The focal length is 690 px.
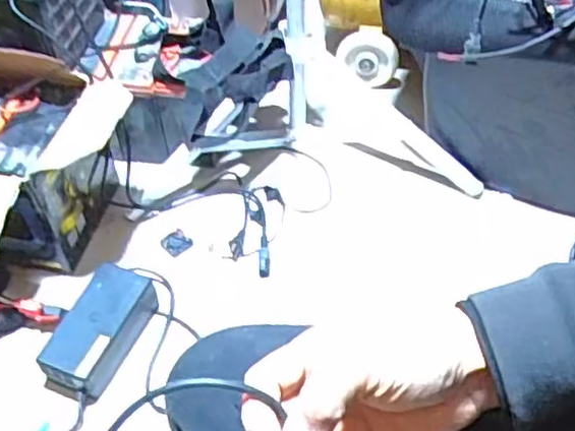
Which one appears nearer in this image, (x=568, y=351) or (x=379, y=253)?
(x=568, y=351)

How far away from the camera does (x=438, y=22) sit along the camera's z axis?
36.38 inches

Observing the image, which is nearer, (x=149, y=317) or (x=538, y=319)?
(x=538, y=319)

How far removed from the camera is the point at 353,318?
40.75 inches

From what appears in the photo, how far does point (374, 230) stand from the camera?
1089 millimetres

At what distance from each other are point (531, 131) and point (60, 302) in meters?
0.722

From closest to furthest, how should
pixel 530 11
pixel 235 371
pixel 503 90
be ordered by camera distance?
pixel 235 371 < pixel 530 11 < pixel 503 90

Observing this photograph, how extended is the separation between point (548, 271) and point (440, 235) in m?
0.705

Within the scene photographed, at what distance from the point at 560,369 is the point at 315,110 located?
897 mm

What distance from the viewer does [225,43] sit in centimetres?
101.8

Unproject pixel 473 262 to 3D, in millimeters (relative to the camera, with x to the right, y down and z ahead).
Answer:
(297, 75, 1090)

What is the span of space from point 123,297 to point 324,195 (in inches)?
14.51

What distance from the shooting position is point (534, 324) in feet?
1.188

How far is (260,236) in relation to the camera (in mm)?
1042

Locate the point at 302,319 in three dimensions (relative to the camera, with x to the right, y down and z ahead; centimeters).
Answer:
(2.3, 15.4, 102.1)

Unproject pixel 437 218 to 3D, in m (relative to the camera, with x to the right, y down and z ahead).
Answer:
(0.239, 0.004, 1.094)

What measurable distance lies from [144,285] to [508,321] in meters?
0.636

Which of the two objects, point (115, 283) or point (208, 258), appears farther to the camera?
point (208, 258)

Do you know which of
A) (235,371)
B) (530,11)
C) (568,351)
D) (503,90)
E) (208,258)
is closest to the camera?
(568,351)

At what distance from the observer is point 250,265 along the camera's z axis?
1013mm

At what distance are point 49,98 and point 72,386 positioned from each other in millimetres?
396

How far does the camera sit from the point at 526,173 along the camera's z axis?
1.040 metres

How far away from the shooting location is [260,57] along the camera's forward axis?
101.2cm
